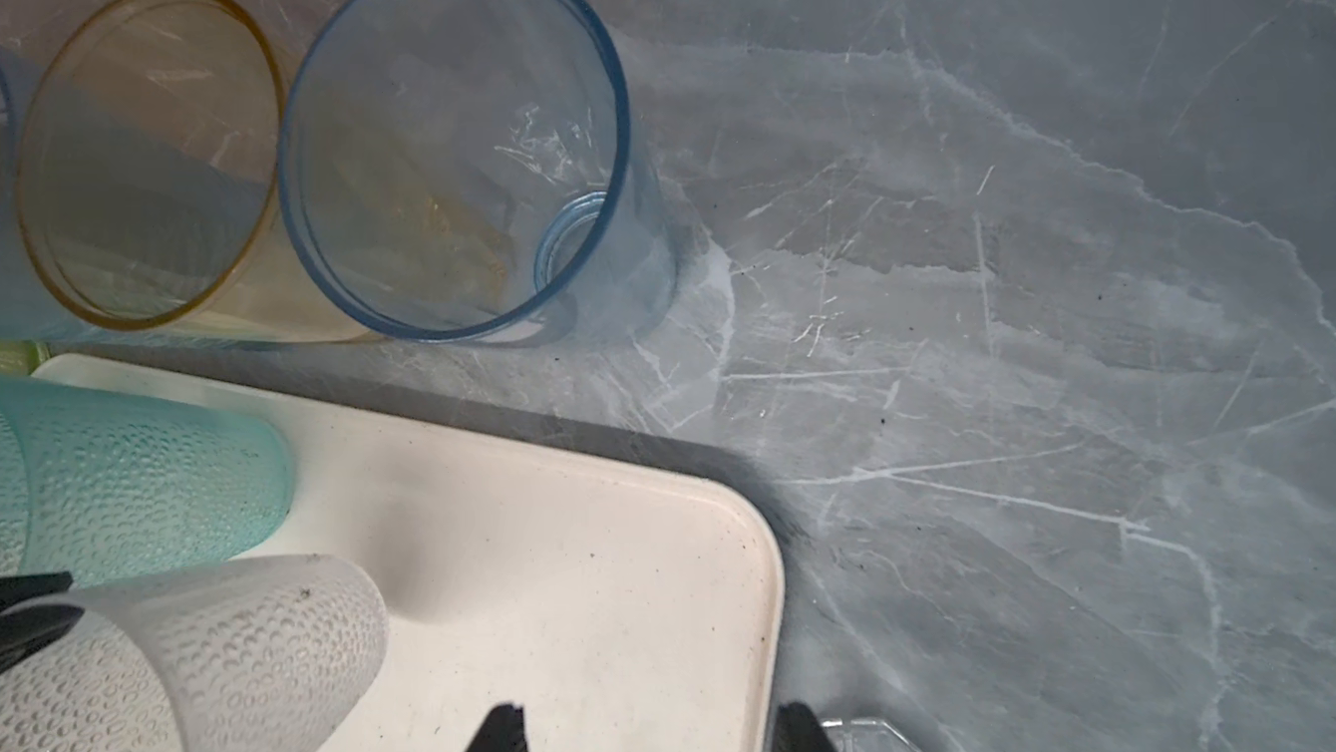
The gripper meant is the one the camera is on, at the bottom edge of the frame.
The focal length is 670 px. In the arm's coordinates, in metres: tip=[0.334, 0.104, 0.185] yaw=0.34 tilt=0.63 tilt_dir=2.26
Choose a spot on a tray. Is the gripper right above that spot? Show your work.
Tray: pixel (579, 580)
Going straight down, the gripper lands at: (758, 550)
Error right in the picture ~ -0.072 m
Error up in the picture ~ -0.014 m
Picture right, in the arm's axes = (cos(yaw), sin(yaw)) = (cos(0.34), sin(0.34)) = (0.943, 0.333)
Picture up, in the arm's axes = (-sin(yaw), cos(yaw)) = (-0.333, 0.943)
Move = error right * picture right + error up * picture up = -0.072 * (0.943, 0.333) + (-0.014) * (-0.333, 0.943) = (-0.063, -0.037) m
Target = tip + move = (0.334, 0.104) + (-0.063, -0.037) = (0.271, 0.067) m
Distance to move = sqrt((-0.063)**2 + (-0.037)**2) = 0.073 m
Lined up (within 0.02 m)? 0.073 >= 0.02, so no
